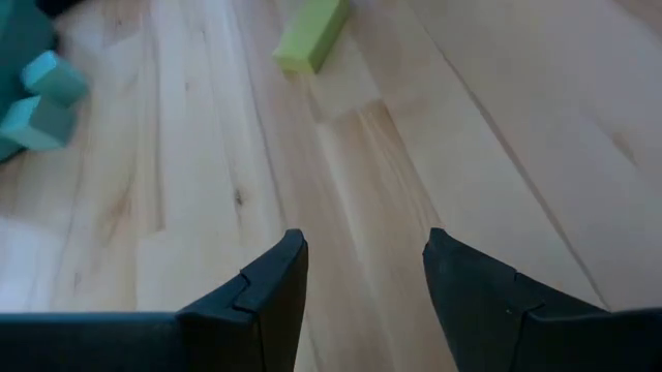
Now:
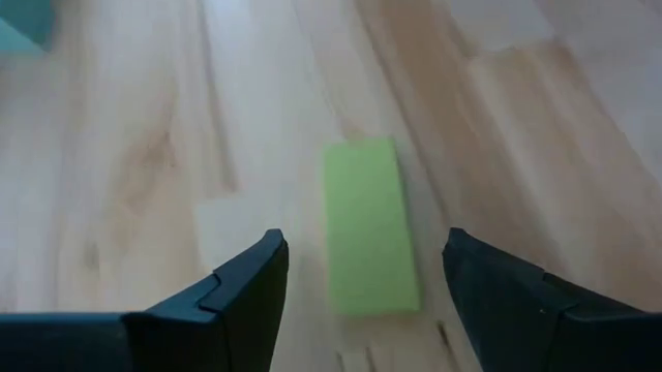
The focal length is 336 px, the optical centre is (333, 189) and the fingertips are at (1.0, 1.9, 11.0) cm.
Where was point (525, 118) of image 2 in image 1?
[351, 163]
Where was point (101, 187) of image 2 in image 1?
[87, 231]
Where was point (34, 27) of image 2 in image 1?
[60, 130]
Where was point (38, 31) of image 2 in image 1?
[62, 132]
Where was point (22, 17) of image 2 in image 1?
[52, 126]
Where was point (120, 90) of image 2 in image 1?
[104, 165]
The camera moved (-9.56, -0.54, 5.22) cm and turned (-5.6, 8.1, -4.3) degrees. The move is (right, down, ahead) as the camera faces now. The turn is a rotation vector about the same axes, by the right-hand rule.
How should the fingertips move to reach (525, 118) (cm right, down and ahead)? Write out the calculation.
In image 1: (351, 163)
Lens distortion: small
Corrected for the turn = (351, 163) rotated by (5.6, -8.1, 4.3) degrees = (307, 129)
Parallax in x = 307 − 525 = -218 px
Pixels from centre = 307 − 333 = -26 px
Depth = (focal length × move right − pixels from centre × move ahead) / parallax = (336 × (-9.56) − (-26) × 5.22) / (-218) = (-3212.16 − (-135.72)) / (-218) = -3076.44 / (-218) = 14.1 cm
Right of the camera = (x − centre x) × depth / focal length = (525 − 333) × 14.1 / 336 = 8.1 cm
Down from the camera = (y − centre y) × depth / focal length = (118 − 189) × 14.1 / 336 = -3.0 cm
From the fingertips = (right, down, depth) − fingertips = (8.1, -3.0, 14.1) − (1.0, 1.9, 11.0) = (7.1, -4.9, 3.1) cm
Would the fingertips close on that exact spot? no
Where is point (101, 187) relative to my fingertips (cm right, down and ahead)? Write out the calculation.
In image 1: (87, 231)
Lens distortion: small
Corrected for the turn = (87, 231) rotated by (5.6, -8.1, 4.3) degrees = (5, 178)
Parallax in x = 5 − 101 = -96 px
Pixels from centre = 5 − 333 = -328 px
Depth = (focal length × move right − pixels from centre × move ahead) / parallax = (336 × (-9.56) − (-328) × 5.22) / (-96) = (-3212.16 − (-1712.16)) / (-96) = -1500 / (-96) = 15.6 cm
Right of the camera = (x − centre x) × depth / focal length = (101 − 333) × 15.6 / 336 = -10.8 cm
Down from the camera = (y − centre y) × depth / focal length = (187 − 189) × 15.6 / 336 = -0.1 cm
From the fingertips = (right, down, depth) − fingertips = (-10.8, -0.1, 15.6) − (1.0, 1.9, 11.0) = (-11.8, -2.0, 4.6) cm
Would the fingertips close on that exact spot? no
